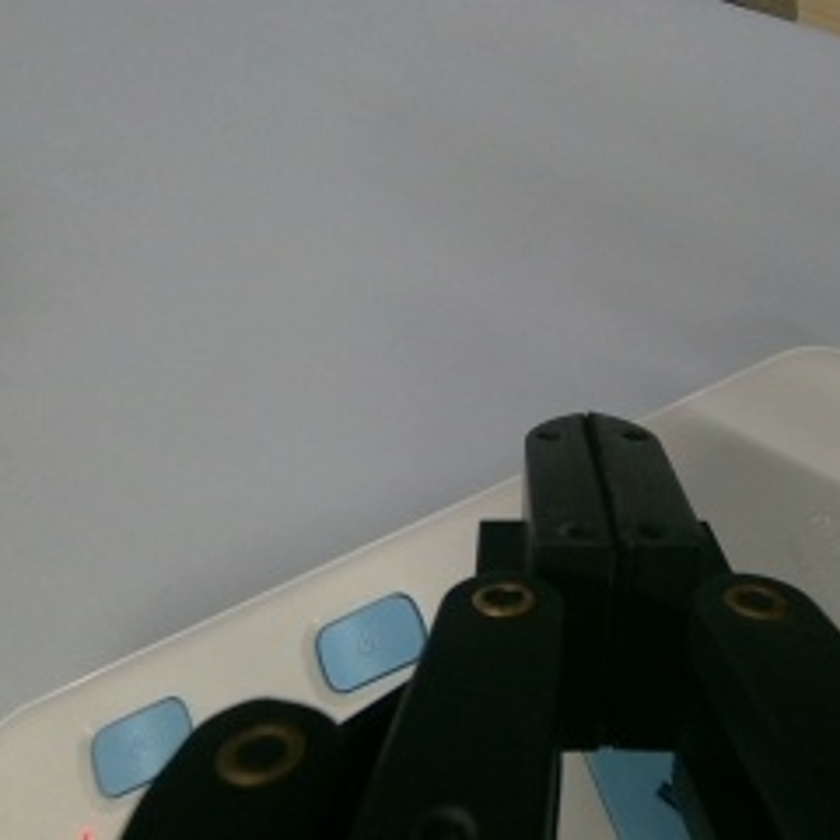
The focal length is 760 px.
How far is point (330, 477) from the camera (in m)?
0.162
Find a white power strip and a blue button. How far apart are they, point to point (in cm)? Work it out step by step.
White power strip: pixel (820, 488), depth ≈ 11.8 cm
Blue button: pixel (369, 642), depth ≈ 12.3 cm
Gap across the image ≈ 7.5 cm
Depth gap = 12.3 - 11.8 = 0.5 cm
Distance = √(gap across the image² + depth gap²) = √(7.5² + 0.5²) = 7.5 cm
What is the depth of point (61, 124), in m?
0.213
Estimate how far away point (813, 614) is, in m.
0.068
